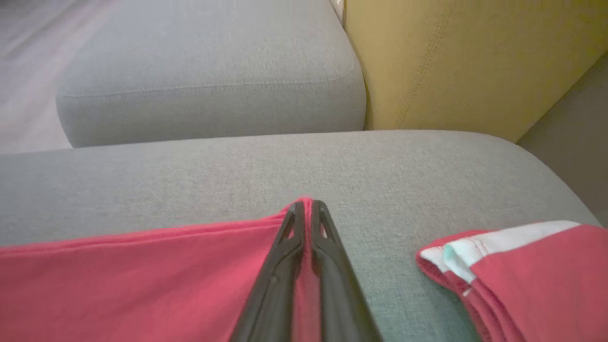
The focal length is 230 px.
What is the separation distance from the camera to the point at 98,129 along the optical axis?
1.236ft

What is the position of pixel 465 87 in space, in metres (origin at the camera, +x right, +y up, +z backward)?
(0.237, 0.150, -0.335)

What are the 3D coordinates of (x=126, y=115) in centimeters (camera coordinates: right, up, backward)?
(-28.8, 11.9, -37.0)

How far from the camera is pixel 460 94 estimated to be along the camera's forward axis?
34.5 cm

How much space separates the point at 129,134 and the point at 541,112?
0.712 m

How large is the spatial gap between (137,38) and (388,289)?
1.774 ft

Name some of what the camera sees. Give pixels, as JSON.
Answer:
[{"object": "white band", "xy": [520, 236]}, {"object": "red cloth", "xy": [142, 280]}]

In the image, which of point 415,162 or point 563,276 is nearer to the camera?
point 563,276

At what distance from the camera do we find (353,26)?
52.1cm

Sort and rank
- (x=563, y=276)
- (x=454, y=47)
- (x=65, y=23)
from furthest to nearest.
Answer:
(x=65, y=23)
(x=454, y=47)
(x=563, y=276)

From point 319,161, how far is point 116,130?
14.38 inches

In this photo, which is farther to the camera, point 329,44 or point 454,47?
point 329,44

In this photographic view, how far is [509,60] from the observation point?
0.303 meters

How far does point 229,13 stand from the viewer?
450 mm

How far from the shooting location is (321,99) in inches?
15.78

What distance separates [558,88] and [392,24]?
286 millimetres

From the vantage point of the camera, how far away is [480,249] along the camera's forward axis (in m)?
0.118

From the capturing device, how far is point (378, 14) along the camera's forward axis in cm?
39.4
